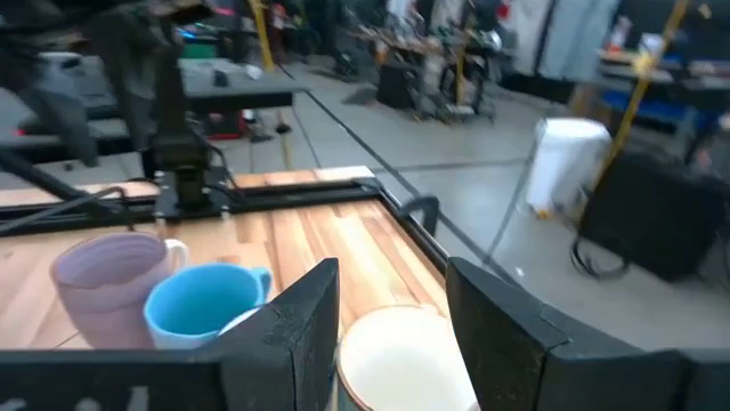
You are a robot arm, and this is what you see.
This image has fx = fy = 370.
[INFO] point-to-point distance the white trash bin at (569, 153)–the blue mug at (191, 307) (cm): 268.4
